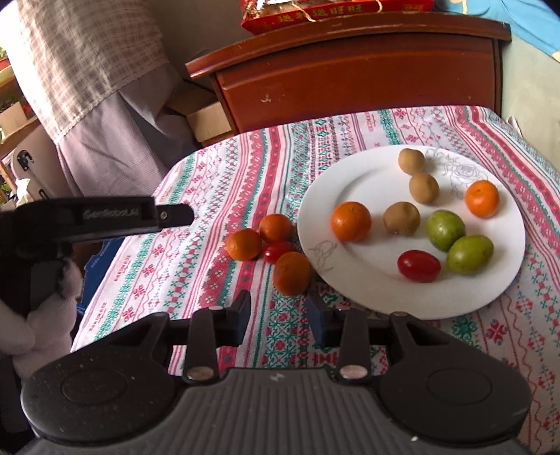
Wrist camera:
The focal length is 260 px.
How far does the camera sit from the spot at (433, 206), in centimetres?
It's 20.0 cm away.

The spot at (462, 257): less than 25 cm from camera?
Yep

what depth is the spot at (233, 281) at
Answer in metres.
I'd say 0.218 m.

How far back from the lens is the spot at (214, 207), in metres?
It's roughly 0.309 m from the lens.

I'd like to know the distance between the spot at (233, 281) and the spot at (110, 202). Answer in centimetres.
Close to 12.8 cm.

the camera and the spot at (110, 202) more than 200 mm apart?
Nope

